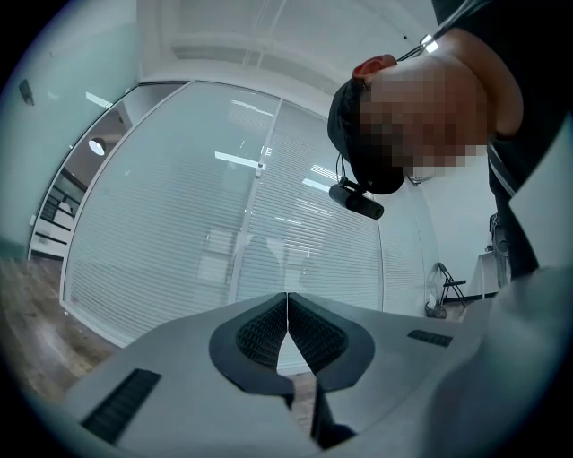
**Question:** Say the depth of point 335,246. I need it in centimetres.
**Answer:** I'd say 82.9 cm.

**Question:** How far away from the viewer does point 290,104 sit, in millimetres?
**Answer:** Roughly 1215 mm from the viewpoint.

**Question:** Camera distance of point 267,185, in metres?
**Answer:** About 0.776 m from the camera.

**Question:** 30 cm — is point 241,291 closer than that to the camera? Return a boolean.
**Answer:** false

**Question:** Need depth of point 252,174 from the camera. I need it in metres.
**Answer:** Its depth is about 0.757 m.

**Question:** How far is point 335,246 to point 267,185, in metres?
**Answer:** Roughly 0.562 m.

